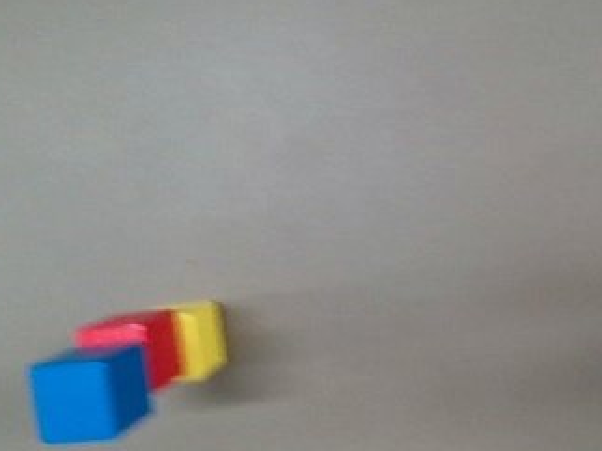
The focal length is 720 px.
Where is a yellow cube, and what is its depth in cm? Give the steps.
Pixel: (198, 319)
Edge pixels: (193, 302), (204, 379)
Apparent size = sqrt((204 - 193)^2 + (379 - 302)^2) = 78 px
Physical size: about 5.8 cm
Depth = focal length * physical size / apparent size = 720 * 5.8 / 78 = 53.5 cm
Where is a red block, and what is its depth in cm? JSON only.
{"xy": [144, 328], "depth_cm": 46.9}
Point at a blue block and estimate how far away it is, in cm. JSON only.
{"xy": [90, 394], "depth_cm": 41.8}
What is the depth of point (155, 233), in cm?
56.3
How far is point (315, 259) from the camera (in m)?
0.55
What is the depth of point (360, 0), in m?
0.52
